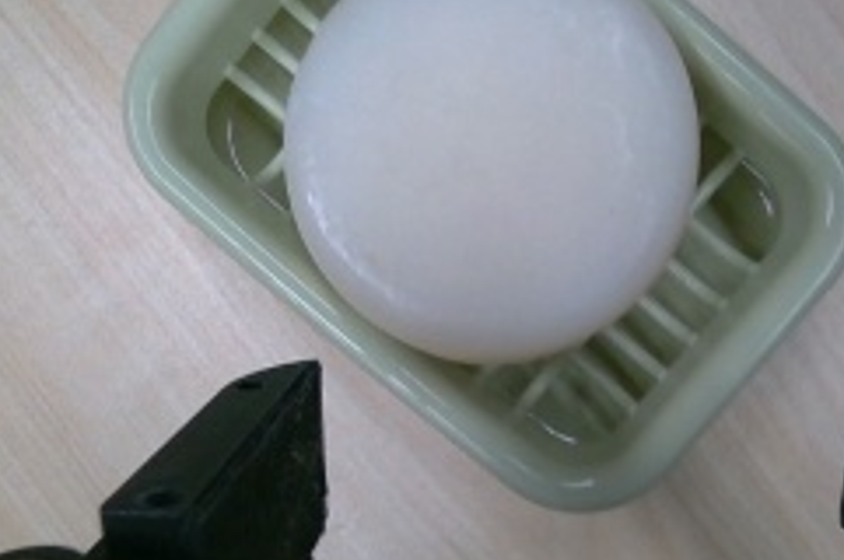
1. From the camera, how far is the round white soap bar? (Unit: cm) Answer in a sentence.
It's about 10.9 centimetres away.
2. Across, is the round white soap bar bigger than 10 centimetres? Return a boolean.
false
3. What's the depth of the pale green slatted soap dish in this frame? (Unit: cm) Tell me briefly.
About 15.4 centimetres from the camera.
